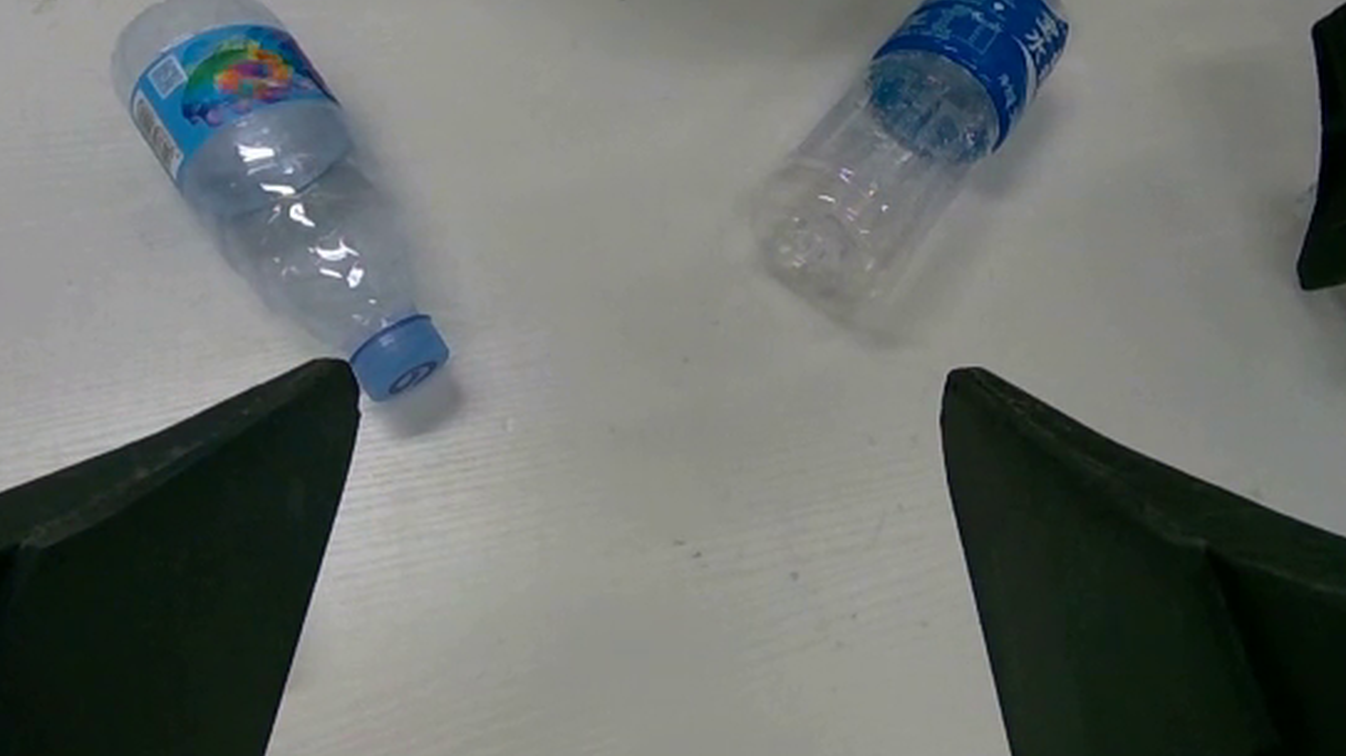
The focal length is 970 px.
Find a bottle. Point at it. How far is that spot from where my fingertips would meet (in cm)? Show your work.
Where the fingertips would meet: pixel (643, 383), depth ~ 14.9 cm
Bottle: pixel (234, 110), depth ~ 32.9 cm
Forward = object depth - fingertip depth = 32.9 - 14.9 = 18.0 cm
Right of the fingertips ~ -14.6 cm
Down from the fingertips ~ -7.2 cm
Straight-line distance = sqrt(forward**2 + right**2 + down**2) = sqrt(18.0**2 + (-14.6)**2 + (-7.2)**2) = 24.3 cm
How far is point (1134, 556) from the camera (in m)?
0.086
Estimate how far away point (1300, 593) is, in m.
0.064
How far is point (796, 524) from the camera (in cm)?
35.4
